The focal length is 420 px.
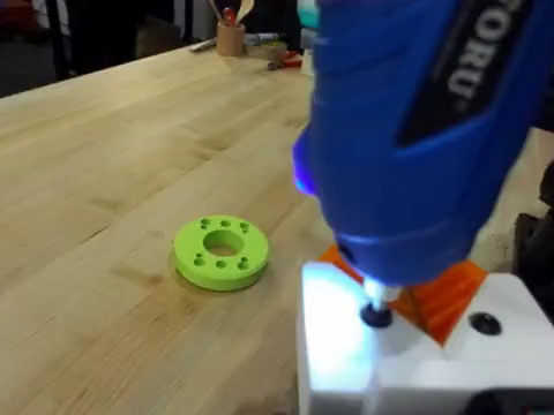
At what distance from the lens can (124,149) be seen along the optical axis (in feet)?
1.72

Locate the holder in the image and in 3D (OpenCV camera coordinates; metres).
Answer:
(425, 357), at (0.032, 0.032, 0.088)

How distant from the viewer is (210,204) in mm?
457

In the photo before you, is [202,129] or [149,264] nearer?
[149,264]

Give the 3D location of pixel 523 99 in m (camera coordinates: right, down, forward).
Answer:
(0.041, -0.018, 0.070)

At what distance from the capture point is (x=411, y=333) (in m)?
0.10

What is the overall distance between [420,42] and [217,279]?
0.31 m

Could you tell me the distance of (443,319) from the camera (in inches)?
4.06

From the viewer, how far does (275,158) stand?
559 mm

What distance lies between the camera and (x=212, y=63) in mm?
828

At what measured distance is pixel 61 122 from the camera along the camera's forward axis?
54.9 centimetres

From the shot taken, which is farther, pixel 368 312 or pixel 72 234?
pixel 72 234

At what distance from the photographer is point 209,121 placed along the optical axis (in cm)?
61.6

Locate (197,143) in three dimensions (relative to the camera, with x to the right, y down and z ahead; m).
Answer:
(-0.105, -0.085, 0.560)

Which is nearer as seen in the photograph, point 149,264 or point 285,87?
point 149,264

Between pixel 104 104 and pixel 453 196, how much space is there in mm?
619

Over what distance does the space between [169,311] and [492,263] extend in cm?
33.7

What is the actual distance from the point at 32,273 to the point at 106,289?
0.06m
